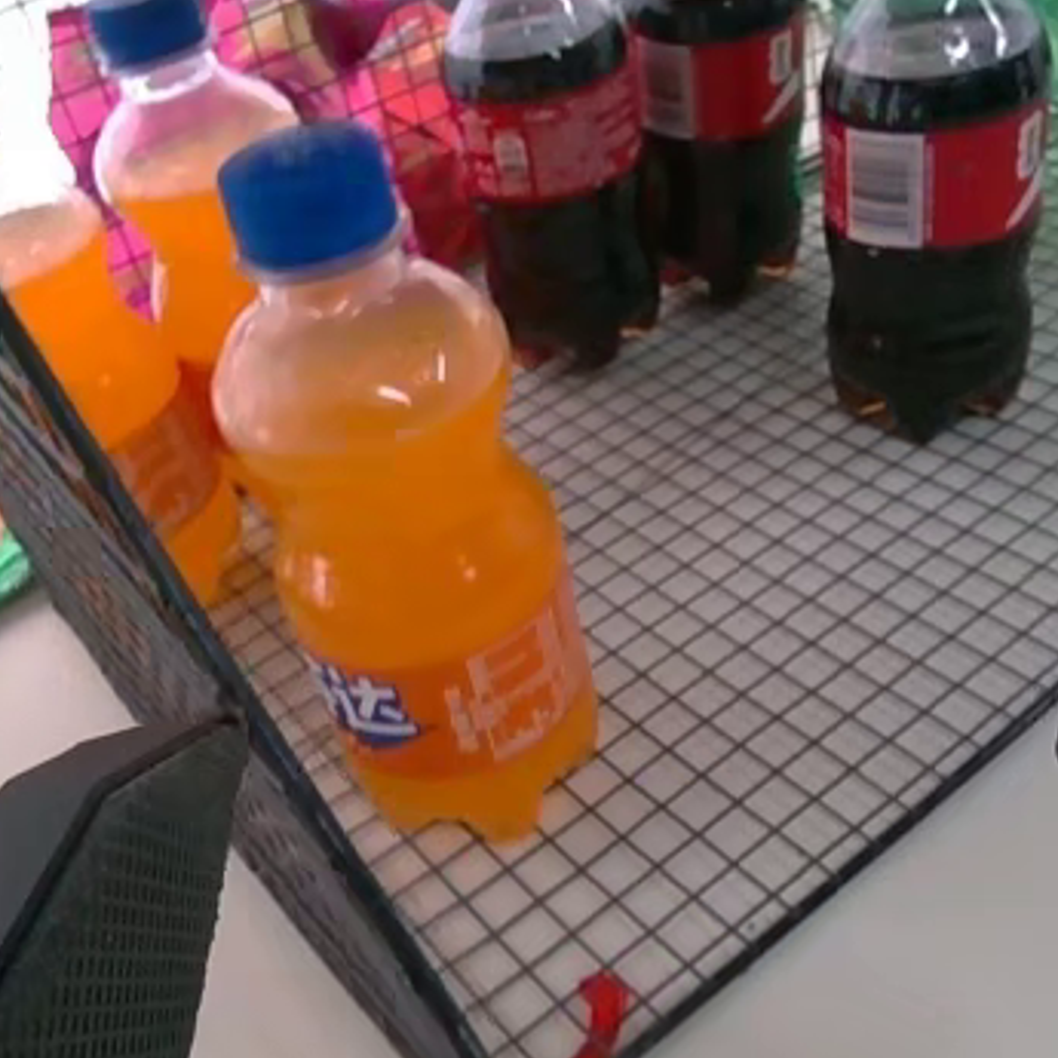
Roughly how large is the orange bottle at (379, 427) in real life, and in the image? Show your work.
True size ≈ 16.1 cm
Opposite edges: (281, 132), (516, 836)
Size in the image = √((516 − 281)² + (836 − 132)²) = 742 px
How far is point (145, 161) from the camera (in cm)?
31.9
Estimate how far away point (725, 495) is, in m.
0.372
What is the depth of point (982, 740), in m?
0.285
